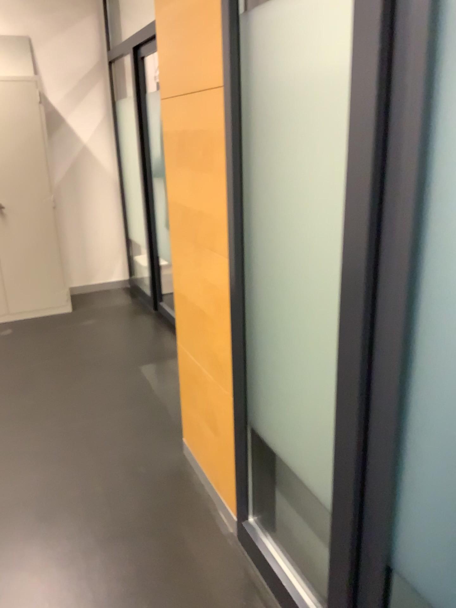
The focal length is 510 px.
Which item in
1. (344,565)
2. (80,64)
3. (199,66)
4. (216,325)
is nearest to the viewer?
(344,565)

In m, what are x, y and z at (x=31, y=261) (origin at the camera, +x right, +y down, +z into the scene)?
(-1.62, -0.30, 4.20)

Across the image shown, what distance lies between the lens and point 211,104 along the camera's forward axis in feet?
5.09

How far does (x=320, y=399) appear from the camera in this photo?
49.3 inches

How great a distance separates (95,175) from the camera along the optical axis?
4738 millimetres

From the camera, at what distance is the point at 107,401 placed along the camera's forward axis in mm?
2912

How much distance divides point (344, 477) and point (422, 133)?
0.77 m

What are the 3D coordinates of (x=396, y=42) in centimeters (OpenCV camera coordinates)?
(29, -43, 87)

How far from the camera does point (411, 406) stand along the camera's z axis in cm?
100

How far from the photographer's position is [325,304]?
1182 millimetres

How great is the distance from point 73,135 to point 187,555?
3.82 meters

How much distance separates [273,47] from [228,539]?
5.45 feet

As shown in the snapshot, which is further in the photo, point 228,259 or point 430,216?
point 228,259

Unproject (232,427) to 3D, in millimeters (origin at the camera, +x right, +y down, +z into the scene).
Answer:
(19, 438, 1713)

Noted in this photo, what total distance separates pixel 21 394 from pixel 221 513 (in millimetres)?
1566

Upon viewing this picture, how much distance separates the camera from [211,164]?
5.33 ft

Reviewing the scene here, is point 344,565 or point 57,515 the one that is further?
point 57,515

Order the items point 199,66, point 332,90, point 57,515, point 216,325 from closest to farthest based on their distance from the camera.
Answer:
1. point 332,90
2. point 199,66
3. point 216,325
4. point 57,515

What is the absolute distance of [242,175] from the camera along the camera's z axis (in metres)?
1.48

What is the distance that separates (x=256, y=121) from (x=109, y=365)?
92.3 inches

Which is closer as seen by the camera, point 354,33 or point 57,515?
point 354,33

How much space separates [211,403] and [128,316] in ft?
8.01

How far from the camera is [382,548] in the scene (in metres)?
1.14
